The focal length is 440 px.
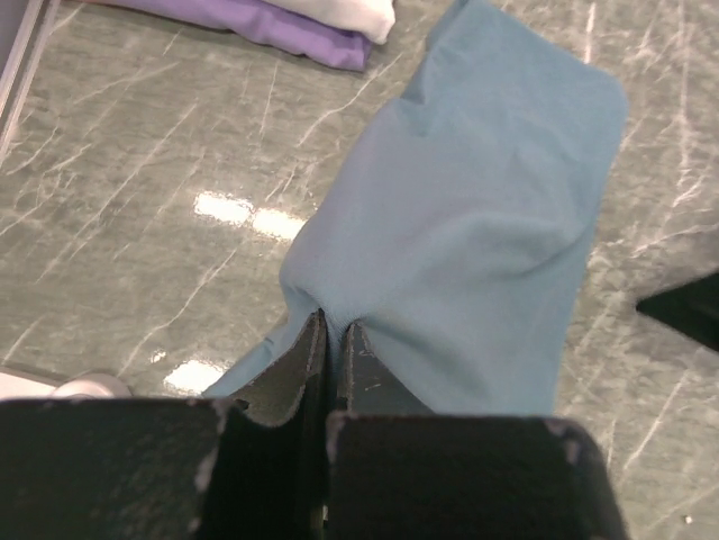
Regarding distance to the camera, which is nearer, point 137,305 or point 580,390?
point 137,305

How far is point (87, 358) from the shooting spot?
1.165 ft

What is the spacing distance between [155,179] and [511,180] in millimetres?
320

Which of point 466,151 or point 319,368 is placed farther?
point 466,151

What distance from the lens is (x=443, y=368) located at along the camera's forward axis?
0.372m

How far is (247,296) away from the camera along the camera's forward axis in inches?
14.73

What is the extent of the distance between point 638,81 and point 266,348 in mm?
442

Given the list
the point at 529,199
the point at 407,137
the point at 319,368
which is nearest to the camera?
the point at 319,368

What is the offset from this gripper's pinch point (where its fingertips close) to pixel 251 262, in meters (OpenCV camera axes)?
(-0.085, -0.026, 0.227)

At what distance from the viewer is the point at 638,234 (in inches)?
16.70

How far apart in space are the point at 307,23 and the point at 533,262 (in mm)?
291

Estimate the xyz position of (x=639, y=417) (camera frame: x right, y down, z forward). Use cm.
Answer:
(26.9, 13.8, 41.5)

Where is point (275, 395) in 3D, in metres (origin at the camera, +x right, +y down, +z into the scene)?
(-0.015, 0.022, 0.081)

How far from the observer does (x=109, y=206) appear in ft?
1.190

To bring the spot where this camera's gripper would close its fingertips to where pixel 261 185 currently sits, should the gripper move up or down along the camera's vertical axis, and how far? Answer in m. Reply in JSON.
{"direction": "up", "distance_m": 0.094}

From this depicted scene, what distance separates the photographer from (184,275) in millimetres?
368

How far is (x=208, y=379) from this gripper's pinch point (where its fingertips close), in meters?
0.258

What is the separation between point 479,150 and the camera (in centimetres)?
40.5

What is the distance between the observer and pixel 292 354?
10.6 cm

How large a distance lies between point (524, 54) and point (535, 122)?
0.216 ft

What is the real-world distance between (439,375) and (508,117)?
25.0cm

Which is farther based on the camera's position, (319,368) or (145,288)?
(145,288)

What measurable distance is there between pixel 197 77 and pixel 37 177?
155 millimetres

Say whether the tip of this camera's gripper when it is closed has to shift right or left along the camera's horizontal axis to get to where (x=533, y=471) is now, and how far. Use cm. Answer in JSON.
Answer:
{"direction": "right", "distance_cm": 1.8}

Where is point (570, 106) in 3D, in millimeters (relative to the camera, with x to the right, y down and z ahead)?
(212, -166, 435)

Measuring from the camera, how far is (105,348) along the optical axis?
0.357m

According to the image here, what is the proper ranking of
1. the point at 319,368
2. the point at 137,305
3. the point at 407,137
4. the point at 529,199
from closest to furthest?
the point at 319,368, the point at 137,305, the point at 407,137, the point at 529,199
